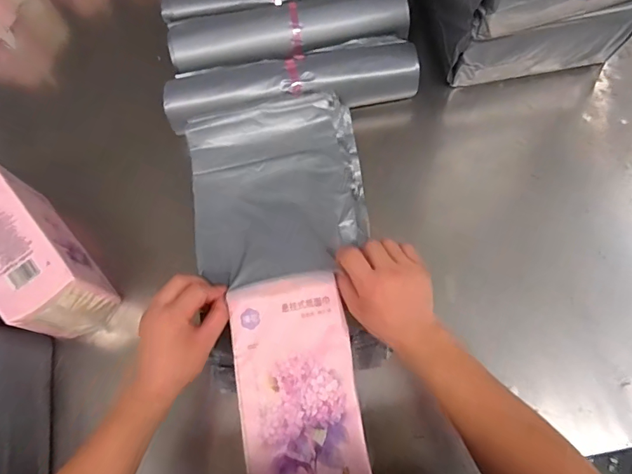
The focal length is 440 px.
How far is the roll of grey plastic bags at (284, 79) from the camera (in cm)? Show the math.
Endpoints: (162, 105), (420, 66)
Real span ≈ 42.0 cm
Span in pixels = √((420 − 162)² + (105 − 66)²) = 261 px
Distance from the camera = focal length × real span / span in pixels = 440 × 42.0 / 261 = 70.8 cm
